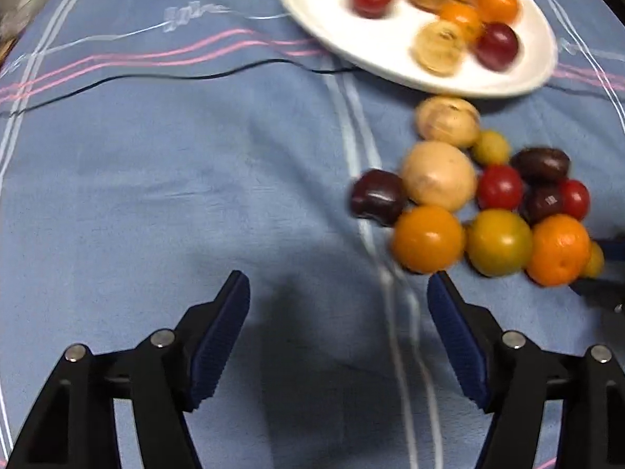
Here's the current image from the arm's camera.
**Question:** If you traced a finger across the picture starting from its right side, would it hit the dark fruit at pixel (379, 197) after the orange fruit at pixel (561, 257)?
(A) no (B) yes
**Answer:** (B)

**Question:** To shrink the gap between the dark fruit at pixel (379, 197) and the orange fruit at pixel (561, 257), which way in the picture should the dark fruit at pixel (379, 197) be slid, right or left?
(A) right (B) left
**Answer:** (A)

